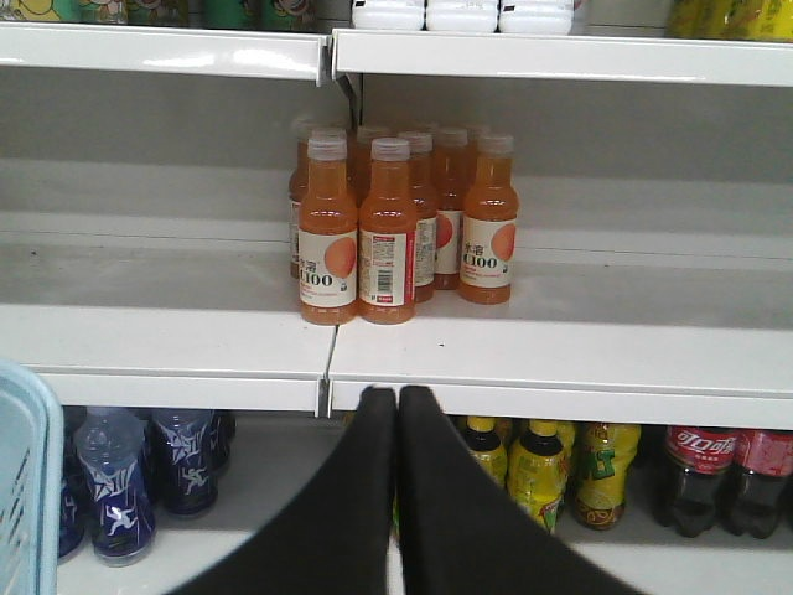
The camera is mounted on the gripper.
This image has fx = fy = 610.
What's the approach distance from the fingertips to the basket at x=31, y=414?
roughly 10.1 centimetres
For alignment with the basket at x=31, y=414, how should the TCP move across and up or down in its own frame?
left: 13.7 centimetres / down: 6.1 centimetres
